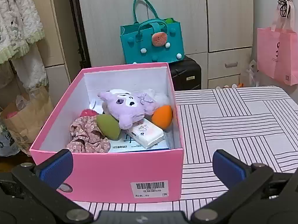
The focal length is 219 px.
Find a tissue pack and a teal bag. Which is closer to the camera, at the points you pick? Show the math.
Tissue pack: at (146, 134), depth ≈ 38.8 cm
Teal bag: at (152, 42), depth ≈ 100.8 cm
Comparison: 38.8 < 100.8
Closer to the camera: tissue pack
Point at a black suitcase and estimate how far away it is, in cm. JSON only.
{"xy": [186, 74], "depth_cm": 106.9}
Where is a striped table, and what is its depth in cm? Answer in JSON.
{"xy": [255, 124], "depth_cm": 43.1}
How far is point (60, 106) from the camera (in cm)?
37.8
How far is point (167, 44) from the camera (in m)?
1.021
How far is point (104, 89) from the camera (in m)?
0.526
